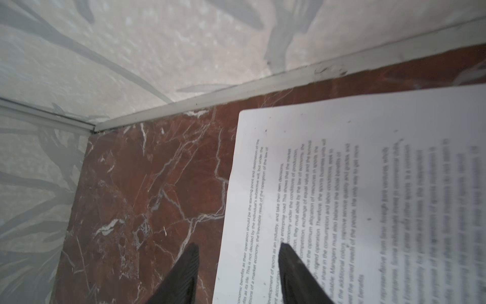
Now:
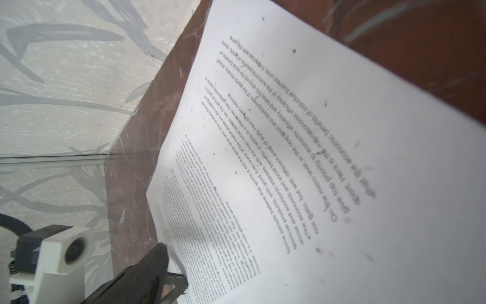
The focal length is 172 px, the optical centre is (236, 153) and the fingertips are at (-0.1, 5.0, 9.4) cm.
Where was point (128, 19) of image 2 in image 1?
[297, 12]
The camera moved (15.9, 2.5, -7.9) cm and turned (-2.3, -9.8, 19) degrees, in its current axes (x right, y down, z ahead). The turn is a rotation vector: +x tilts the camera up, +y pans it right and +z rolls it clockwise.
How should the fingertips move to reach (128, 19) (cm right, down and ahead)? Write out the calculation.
Match in image 1: (297, 12)
Lens distortion: small
Without the rotation = (297, 12) rotated by (2.3, 9.8, -19) degrees = (278, -27)
Disparity in x = 278 − 128 = 150 px
Pixels from centre = 278 − 236 = 42 px
Depth = (focal length × move right − pixels from centre × move ahead) ÷ disparity = (172 × 15.9 − 42 × (-7.9)) ÷ 150 = (2734.8 − (-331.8)) ÷ 150 = 3066.6 ÷ 150 = 20.4 cm
Right of the camera ≈ -12.9 cm
Down from the camera ≈ -15.0 cm
From the fingertips = (right, down, depth) − fingertips = (-12.9, -15.0, 20.4) − (-0.1, 5.0, 9.4) = (-12.8, -20.0, 11.0) cm
Between the fingers? no
